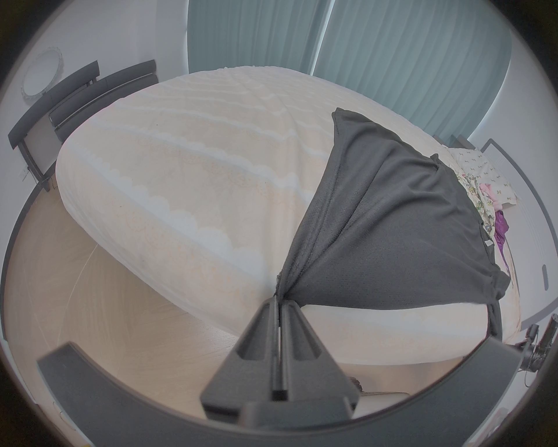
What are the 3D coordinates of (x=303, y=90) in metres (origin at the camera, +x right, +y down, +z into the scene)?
(0.079, -0.421, 0.380)

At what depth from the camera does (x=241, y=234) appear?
101 millimetres

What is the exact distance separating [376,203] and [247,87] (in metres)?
0.42

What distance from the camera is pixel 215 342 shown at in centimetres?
36.9

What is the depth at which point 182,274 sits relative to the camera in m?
0.09

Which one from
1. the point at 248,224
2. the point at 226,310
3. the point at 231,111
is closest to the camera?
the point at 226,310

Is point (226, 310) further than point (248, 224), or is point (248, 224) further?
point (248, 224)

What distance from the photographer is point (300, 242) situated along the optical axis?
0.328ft

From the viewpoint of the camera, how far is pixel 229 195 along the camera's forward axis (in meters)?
0.12

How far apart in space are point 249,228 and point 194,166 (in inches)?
3.32

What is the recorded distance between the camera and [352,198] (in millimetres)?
126

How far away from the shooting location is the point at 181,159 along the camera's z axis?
0.13 meters

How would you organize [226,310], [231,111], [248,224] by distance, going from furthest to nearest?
[231,111] > [248,224] > [226,310]

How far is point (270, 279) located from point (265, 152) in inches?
4.99

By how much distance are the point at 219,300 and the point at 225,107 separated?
0.28 m

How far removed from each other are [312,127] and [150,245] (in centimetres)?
25.6

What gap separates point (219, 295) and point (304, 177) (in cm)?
12.3

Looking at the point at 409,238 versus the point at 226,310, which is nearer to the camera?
the point at 226,310

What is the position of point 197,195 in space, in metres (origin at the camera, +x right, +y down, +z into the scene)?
(-0.064, -0.022, 0.109)

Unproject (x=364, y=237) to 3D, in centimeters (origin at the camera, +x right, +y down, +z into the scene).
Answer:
(6.7, 1.1, 10.8)

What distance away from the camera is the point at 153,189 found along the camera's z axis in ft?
0.34

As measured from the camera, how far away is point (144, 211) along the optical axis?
0.10 m
